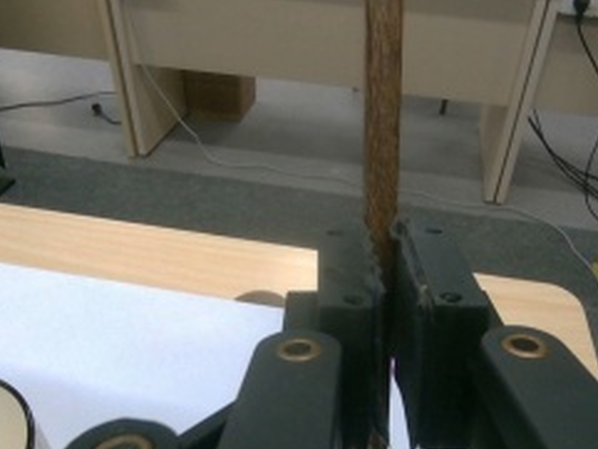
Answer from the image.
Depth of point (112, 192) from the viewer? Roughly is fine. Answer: 172 centimetres.
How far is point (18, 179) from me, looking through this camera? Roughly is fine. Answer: 177 centimetres.
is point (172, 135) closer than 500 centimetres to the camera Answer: Yep.
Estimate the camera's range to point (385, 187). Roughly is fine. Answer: 8 centimetres.
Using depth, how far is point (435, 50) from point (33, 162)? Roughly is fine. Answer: 136 centimetres.
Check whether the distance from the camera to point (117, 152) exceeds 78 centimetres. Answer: Yep.
